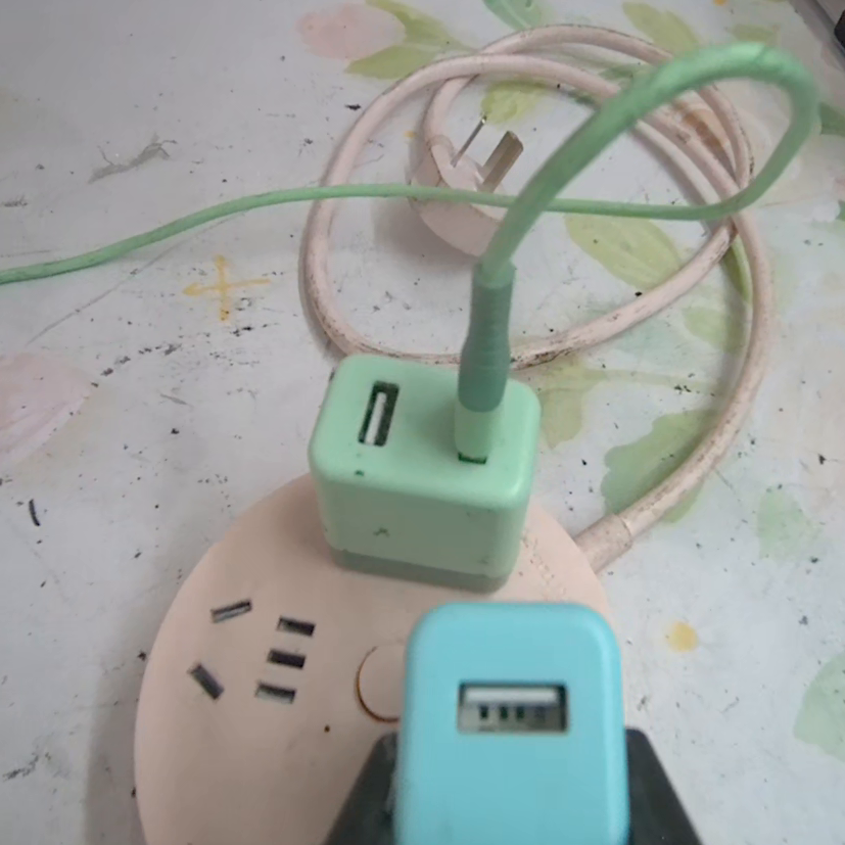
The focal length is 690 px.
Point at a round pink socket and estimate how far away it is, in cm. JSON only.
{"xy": [245, 752], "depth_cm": 13.5}
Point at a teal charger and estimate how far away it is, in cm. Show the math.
Location: (513, 698)
Edges: (393, 812), (628, 812)
Size in the image = 628 − 393 = 235 px
True size ≈ 2.5 cm
Depth = focal length × true size / size in the image = 690 × 2.5 / 235 = 7.3 cm
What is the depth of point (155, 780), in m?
0.131
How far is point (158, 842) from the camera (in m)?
0.126
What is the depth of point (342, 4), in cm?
31.6
